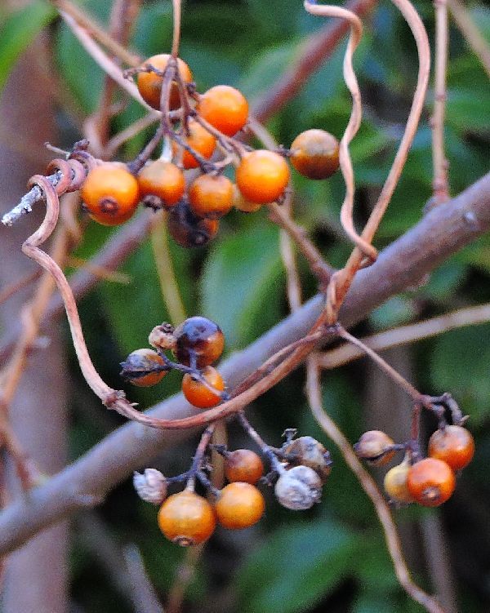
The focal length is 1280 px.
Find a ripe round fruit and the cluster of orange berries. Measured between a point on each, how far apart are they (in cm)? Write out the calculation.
Ripe round fruit: at (110, 193), depth: about 17.0 cm
Cluster of orange berries: at (196, 152), depth: about 18.0 cm
Difference in the image plane: about 1.3 cm
Depth difference = 18.0 - 17.0 = 1.0 cm
Distance = sqrt(difference in the image plane^2 + depth difference^2) = sqrt(1.3^2 + 1.0^2) = 1.6 cm
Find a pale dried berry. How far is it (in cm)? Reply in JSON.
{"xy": [309, 455], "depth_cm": 17.4}
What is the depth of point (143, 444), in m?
0.23
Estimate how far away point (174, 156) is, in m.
0.18
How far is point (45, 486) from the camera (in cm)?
26.3
